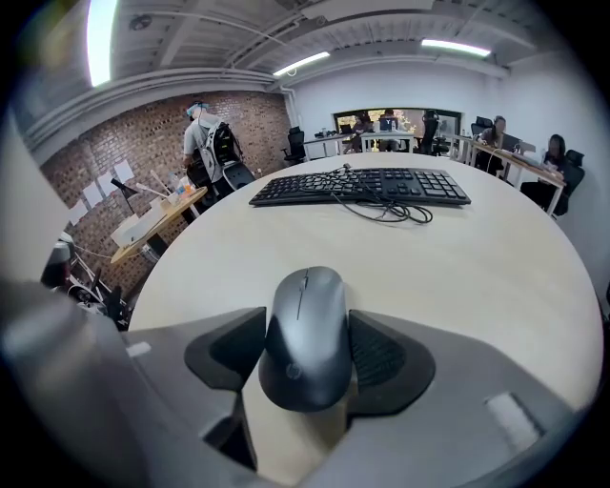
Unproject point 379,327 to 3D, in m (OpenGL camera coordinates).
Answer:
(0.038, -0.046, -0.064)

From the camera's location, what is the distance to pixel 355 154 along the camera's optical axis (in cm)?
58.0

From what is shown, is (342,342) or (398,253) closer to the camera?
(342,342)

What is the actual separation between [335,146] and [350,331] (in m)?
4.94

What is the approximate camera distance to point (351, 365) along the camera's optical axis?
7.3 cm

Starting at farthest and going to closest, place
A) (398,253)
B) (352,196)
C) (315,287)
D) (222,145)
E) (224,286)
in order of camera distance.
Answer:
(222,145) → (352,196) → (224,286) → (398,253) → (315,287)

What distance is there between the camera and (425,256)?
127 mm

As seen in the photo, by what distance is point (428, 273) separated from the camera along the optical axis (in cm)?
11.4

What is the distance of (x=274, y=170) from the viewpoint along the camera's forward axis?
3.77 m

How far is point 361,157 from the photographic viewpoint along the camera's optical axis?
0.51m

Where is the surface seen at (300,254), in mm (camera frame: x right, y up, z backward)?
(-9, -18, -176)

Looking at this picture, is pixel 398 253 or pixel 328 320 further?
pixel 398 253

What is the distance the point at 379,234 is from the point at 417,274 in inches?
2.66

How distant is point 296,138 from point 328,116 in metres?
1.23

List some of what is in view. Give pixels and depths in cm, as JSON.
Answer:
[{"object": "mouse", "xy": [307, 335], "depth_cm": 7.5}]

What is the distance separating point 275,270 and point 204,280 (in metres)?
0.12

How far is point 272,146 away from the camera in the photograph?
345.3 cm

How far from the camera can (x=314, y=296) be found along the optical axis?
92 millimetres
